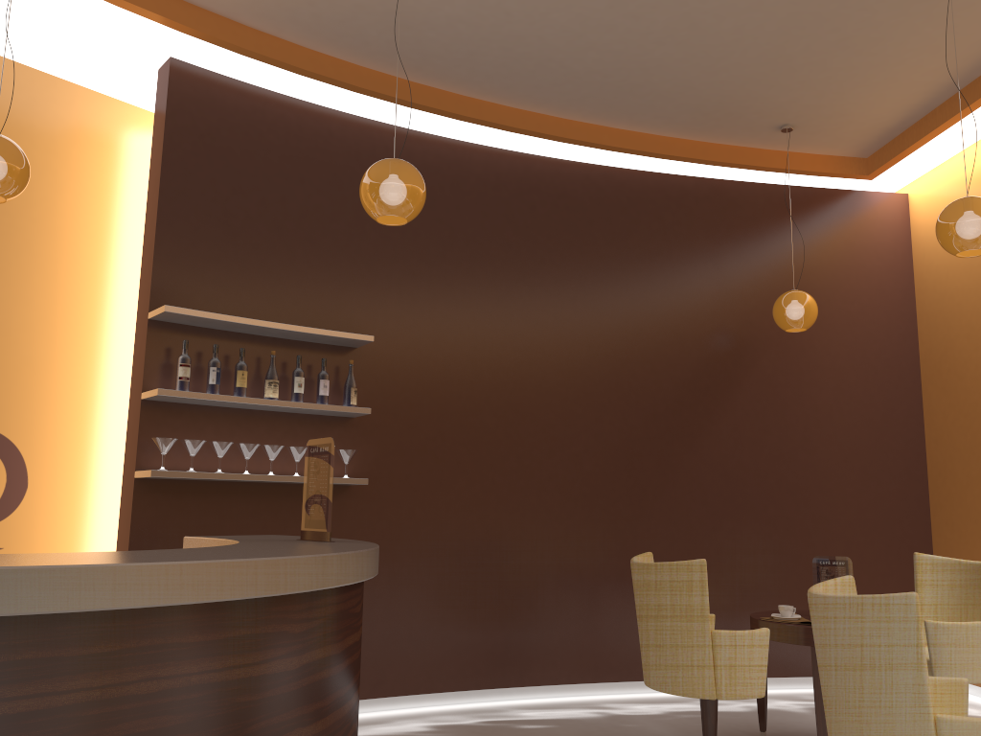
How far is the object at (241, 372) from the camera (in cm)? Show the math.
Edges: (243, 348), (239, 396)
True size ≈ 27.7 cm
Size in the image = sqrt((243 - 239)^2 + (396 - 348)^2) = 48 px
Focal length ≈ 850 px
Depth = focal length * true size / size in the image = 850 * 27.7 / 48 = 490.5 cm
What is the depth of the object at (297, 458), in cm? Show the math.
Edges: (297, 446), (297, 476)
True size ≈ 17.7 cm
Size in the image = 476 - 446 = 30 px
Depth = focal length * true size / size in the image = 850 * 17.7 / 30 = 501.5 cm
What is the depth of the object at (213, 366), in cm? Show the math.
Edges: (216, 344), (213, 394)
True size ≈ 27.8 cm
Size in the image = sqrt((216 - 213)^2 + (394 - 344)^2) = 50 px
Depth = focal length * true size / size in the image = 850 * 27.8 / 50 = 472.6 cm
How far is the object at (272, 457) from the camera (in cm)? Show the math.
Edges: (280, 445), (269, 475)
True size ≈ 18.5 cm
Size in the image = sqrt((280 - 269)^2 + (475 - 445)^2) = 32 px
Depth = focal length * true size / size in the image = 850 * 18.5 / 32 = 491.4 cm
